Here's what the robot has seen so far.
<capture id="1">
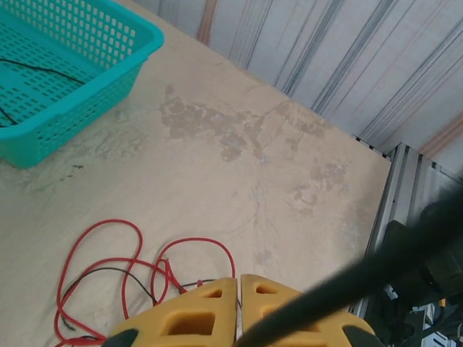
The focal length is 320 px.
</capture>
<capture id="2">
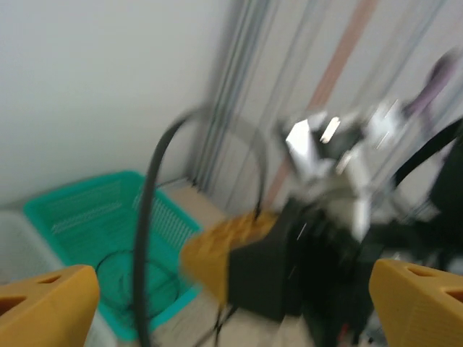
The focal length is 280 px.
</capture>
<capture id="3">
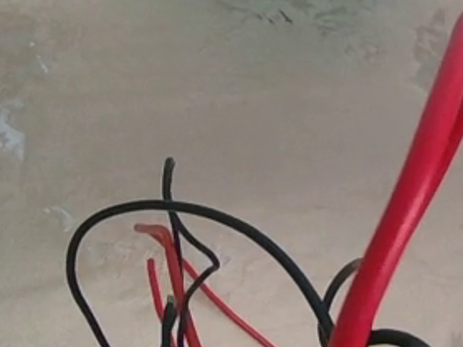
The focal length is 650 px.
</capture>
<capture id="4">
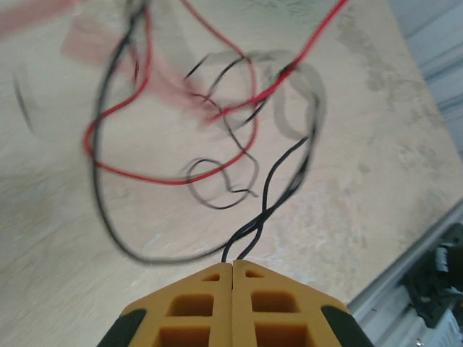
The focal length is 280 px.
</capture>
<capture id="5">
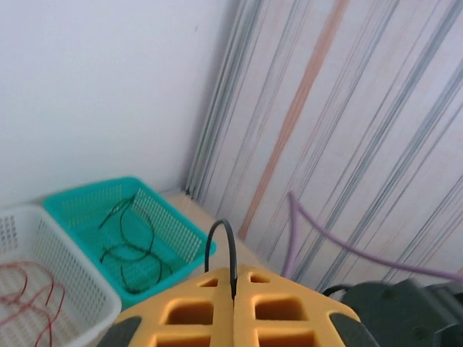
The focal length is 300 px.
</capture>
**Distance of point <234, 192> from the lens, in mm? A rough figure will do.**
1007 mm

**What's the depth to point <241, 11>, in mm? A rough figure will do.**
833 mm

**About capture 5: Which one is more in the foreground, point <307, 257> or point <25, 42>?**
point <25, 42>

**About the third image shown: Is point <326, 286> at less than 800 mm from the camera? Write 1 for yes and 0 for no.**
1

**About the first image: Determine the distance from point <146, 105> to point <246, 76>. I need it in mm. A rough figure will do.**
218 mm

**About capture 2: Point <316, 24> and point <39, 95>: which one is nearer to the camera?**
point <39, 95>

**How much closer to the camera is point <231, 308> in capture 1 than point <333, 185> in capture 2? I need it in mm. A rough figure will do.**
94 mm

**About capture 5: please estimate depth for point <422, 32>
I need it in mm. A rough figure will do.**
612 mm

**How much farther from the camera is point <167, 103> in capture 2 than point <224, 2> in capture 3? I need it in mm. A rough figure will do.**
337 mm

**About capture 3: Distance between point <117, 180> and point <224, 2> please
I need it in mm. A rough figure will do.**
153 mm

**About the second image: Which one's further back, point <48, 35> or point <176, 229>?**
point <176, 229>

